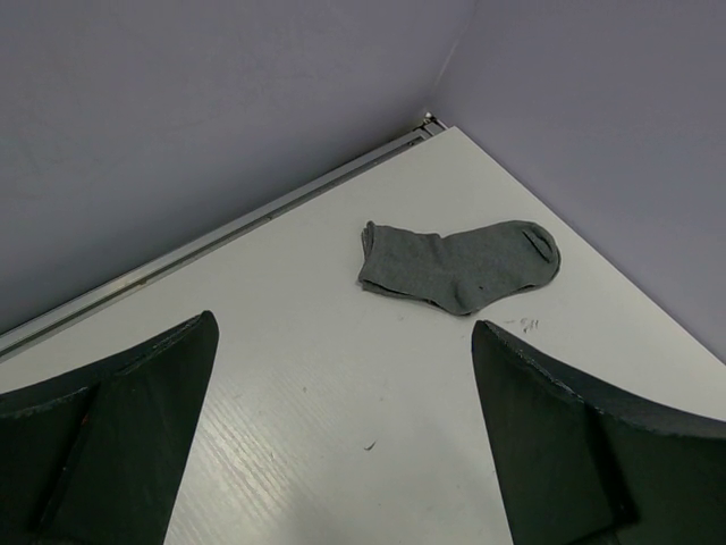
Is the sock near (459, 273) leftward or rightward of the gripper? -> right
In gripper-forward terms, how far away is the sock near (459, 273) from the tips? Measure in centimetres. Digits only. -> 21.3
